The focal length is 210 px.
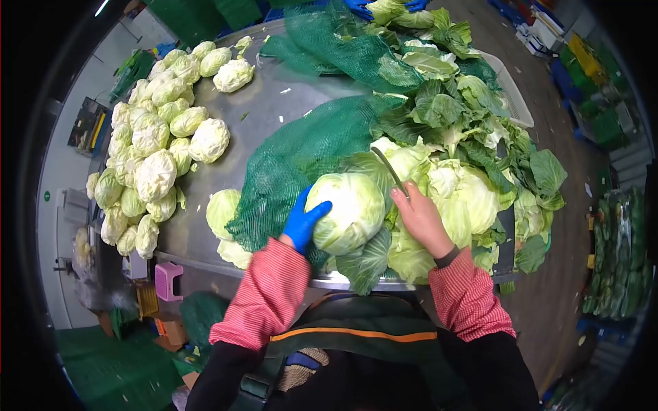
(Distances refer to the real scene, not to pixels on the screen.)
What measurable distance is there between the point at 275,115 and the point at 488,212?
2.136 ft

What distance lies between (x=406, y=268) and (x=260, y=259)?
28.4 centimetres

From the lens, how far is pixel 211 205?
0.487m

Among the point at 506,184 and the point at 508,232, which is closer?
the point at 506,184

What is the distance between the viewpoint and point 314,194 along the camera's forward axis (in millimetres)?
388

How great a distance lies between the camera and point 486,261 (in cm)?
43.5

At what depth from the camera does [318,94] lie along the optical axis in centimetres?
57.2

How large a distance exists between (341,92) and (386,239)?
0.463 m

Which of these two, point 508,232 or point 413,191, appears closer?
point 413,191

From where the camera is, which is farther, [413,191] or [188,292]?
[188,292]

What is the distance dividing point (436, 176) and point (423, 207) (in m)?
0.109

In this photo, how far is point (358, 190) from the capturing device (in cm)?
38.8

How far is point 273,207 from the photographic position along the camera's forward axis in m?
0.421

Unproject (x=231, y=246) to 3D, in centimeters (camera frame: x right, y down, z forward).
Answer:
(-32.0, 9.5, 54.1)

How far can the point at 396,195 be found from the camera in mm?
358

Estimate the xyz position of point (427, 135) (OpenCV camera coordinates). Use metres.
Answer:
(0.216, -0.200, 0.479)

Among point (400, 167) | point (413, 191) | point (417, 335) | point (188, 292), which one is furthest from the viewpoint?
point (188, 292)

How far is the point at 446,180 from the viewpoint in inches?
15.96

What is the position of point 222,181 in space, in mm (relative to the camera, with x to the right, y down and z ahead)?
(-378, -101, 579)

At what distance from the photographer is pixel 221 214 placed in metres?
0.478

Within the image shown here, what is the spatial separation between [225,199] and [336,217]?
31.1cm

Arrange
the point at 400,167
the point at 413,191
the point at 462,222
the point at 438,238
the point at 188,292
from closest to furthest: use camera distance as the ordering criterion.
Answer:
the point at 438,238
the point at 413,191
the point at 462,222
the point at 400,167
the point at 188,292

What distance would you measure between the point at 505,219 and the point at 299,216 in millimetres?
557
